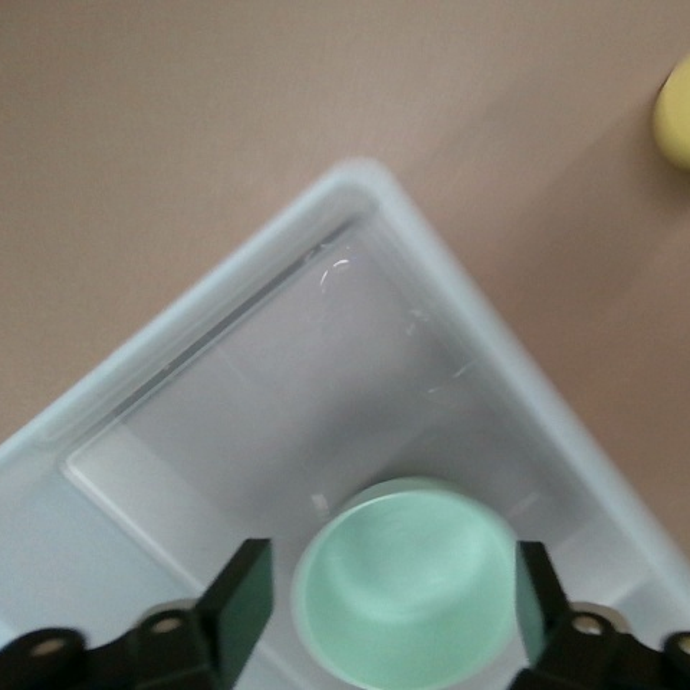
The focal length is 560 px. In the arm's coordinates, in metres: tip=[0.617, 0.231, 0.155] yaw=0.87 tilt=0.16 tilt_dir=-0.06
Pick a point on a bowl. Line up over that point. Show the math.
Bowl: pixel (408, 587)
Going straight down, the gripper lands at: (384, 400)
Gap right in the image ≈ 0.010 m
Gap up in the image ≈ -0.119 m
Image right, in the arm's axes = (cos(yaw), sin(yaw)) = (cos(0.87), sin(0.87)) = (0.645, 0.764)
Image up, in the arm's axes = (-sin(yaw), cos(yaw)) = (-0.764, 0.645)
Move = gap right × image right + gap up × image up = 0.010 × (0.645, 0.764) + (-0.119) × (-0.764, 0.645) = (0.097, -0.069) m
Goal = tip + move = (0.617, 0.231) + (0.097, -0.069) = (0.714, 0.162) m
Distance to move = √(0.097² + (-0.069)²) = 0.119 m
Lined up before moving (within 0.02 m)? 0.119 ≥ 0.02, so no
